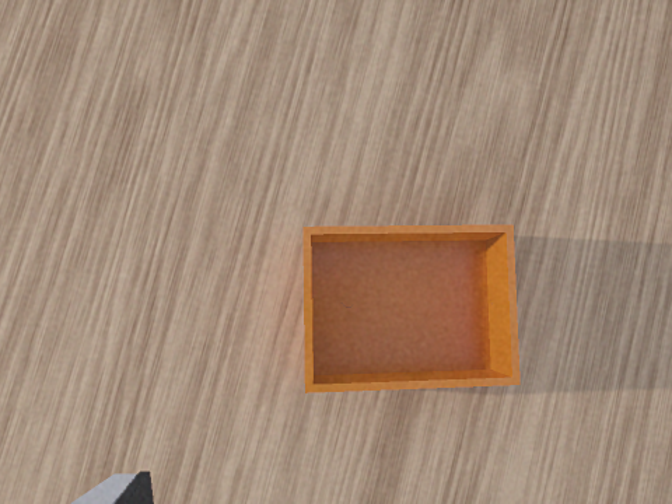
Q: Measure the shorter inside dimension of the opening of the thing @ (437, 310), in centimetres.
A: ~4.5 cm
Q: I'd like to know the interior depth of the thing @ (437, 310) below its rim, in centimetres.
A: ~2.3 cm
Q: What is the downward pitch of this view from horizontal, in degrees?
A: ~85 deg
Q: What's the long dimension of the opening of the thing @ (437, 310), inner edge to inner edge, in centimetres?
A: ~6.1 cm
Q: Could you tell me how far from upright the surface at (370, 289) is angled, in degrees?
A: ~90 deg
